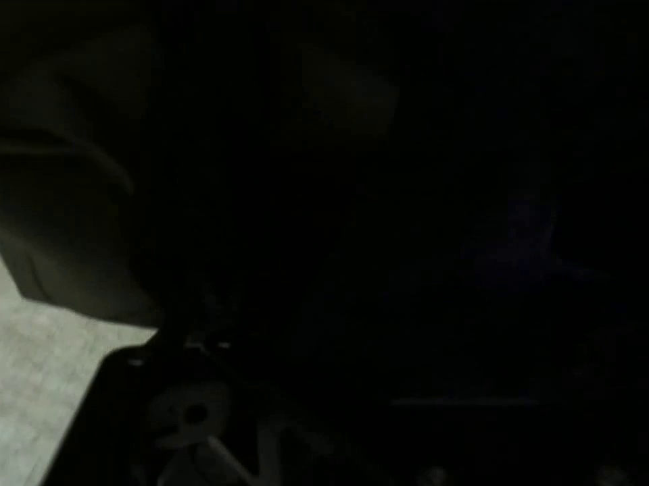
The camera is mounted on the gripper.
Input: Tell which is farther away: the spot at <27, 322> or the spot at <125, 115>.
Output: The spot at <27, 322>.
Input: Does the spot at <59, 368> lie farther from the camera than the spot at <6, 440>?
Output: Yes.
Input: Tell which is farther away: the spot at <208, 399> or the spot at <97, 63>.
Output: The spot at <97, 63>.
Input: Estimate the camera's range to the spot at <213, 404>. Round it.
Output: About 11 cm.
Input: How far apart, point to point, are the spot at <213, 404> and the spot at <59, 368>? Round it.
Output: About 12 cm.
